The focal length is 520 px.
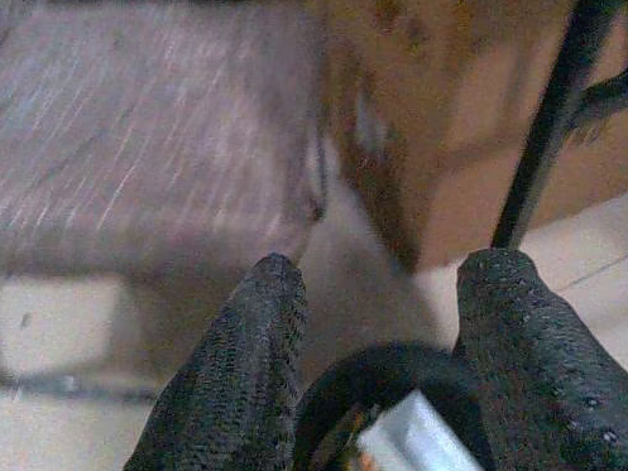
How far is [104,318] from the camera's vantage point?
844 mm

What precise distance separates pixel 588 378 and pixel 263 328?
0.041 metres

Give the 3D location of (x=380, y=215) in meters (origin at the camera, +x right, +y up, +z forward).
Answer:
(0.117, 0.035, 0.894)

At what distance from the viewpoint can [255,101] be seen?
1.730 ft

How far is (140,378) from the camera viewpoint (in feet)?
2.586

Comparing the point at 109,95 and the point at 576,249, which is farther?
the point at 576,249

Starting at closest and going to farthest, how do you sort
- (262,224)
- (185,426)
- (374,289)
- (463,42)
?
1. (185,426)
2. (262,224)
3. (463,42)
4. (374,289)

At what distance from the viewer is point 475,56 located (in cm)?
53.5

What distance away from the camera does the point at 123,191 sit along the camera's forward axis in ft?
1.499

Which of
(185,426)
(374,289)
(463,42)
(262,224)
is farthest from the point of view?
(374,289)

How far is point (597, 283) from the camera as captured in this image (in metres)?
0.840

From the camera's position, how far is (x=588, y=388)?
0.058m

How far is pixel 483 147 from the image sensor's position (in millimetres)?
655

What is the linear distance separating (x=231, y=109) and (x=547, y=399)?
0.495 meters

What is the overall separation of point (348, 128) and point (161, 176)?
50.0 cm

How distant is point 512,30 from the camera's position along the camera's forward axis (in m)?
0.523

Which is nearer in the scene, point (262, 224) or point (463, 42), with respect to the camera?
point (262, 224)

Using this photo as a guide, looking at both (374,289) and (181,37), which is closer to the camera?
(181,37)

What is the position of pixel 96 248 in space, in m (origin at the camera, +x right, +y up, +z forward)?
(-0.182, -0.011, 0.441)

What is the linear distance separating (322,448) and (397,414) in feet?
0.314

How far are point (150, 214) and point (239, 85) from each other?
18.2 centimetres

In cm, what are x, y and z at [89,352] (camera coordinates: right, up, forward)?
(-34.7, -18.2, 81.2)

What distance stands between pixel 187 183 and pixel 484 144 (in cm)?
38.8
